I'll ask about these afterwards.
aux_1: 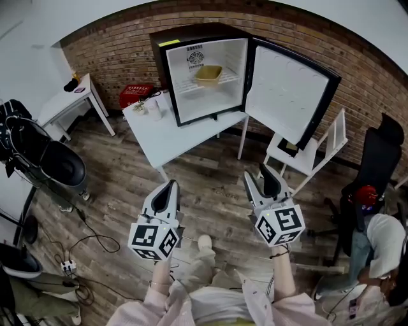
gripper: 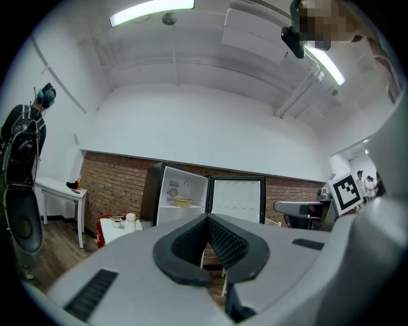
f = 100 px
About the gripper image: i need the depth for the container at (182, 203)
The depth of the container at (182, 203) is 0.59 m.
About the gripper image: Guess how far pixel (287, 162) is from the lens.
The z-distance from the camera to pixel (287, 162) is 1.43 m.
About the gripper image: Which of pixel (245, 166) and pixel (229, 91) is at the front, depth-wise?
Comparing how far pixel (245, 166) and pixel (229, 91) are from the camera, the nearer is pixel (245, 166).
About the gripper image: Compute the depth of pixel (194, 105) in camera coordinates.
The estimated depth of pixel (194, 105) from the camera is 1.49 m.
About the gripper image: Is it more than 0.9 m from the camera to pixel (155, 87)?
Yes
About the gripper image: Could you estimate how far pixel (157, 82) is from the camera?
Pixel (157, 82) is at a depth of 1.58 m.
